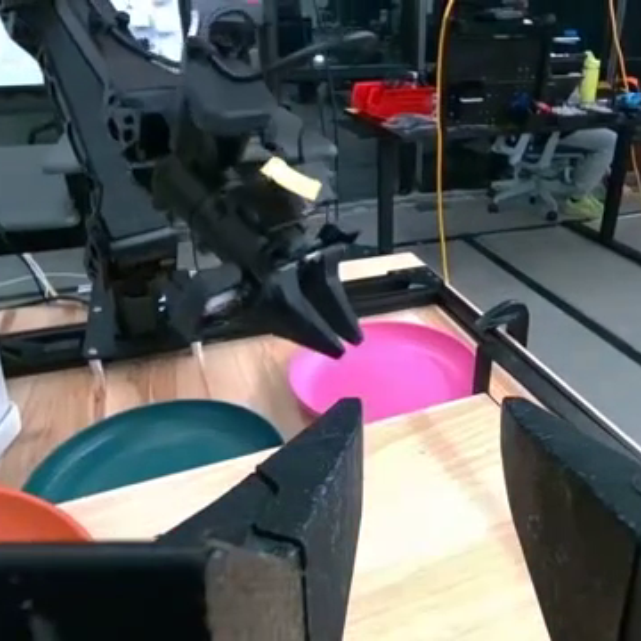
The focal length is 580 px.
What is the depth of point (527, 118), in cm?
249.7
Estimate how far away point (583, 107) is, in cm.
279.0
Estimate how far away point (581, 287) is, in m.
2.982
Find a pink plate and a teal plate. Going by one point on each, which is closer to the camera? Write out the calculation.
Pink plate: at (405, 371), depth ≈ 63.6 cm
Teal plate: at (161, 438), depth ≈ 51.3 cm
Compare the depths: 51.3 < 63.6
Answer: teal plate
